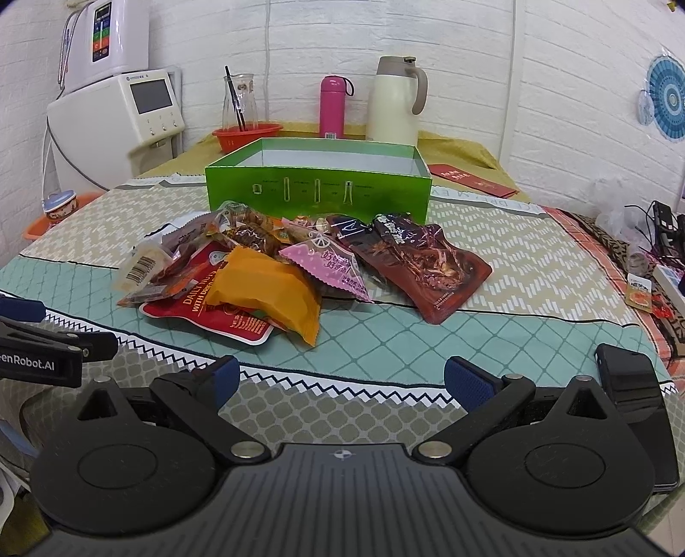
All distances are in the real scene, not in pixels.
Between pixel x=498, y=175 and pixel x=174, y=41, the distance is 40.3 inches.
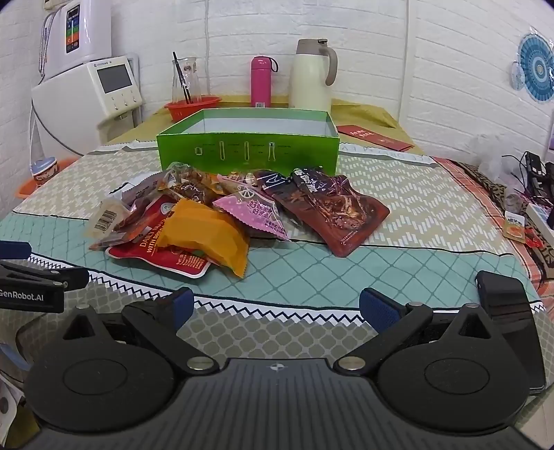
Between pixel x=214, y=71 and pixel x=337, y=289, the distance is 33.2 inches.
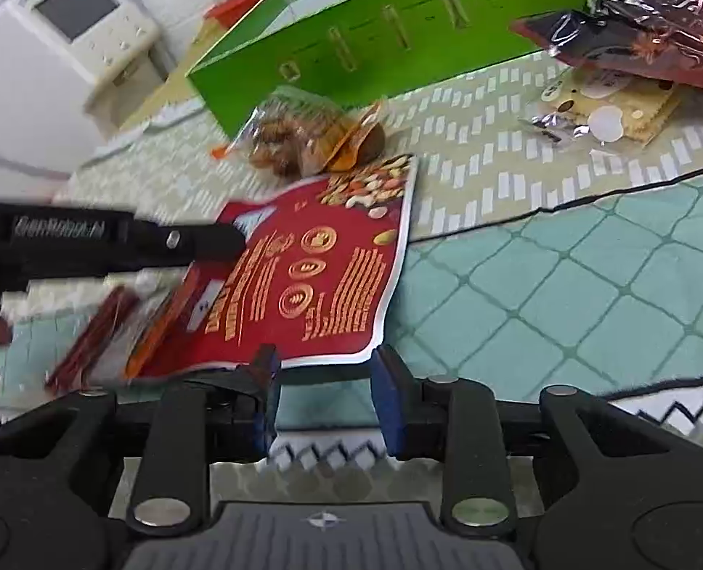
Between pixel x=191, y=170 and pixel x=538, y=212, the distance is 11.3 inches.
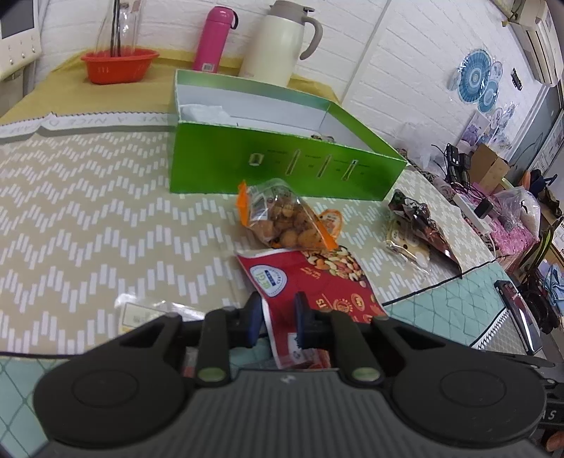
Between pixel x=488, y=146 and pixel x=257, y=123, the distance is 67.5 inches.
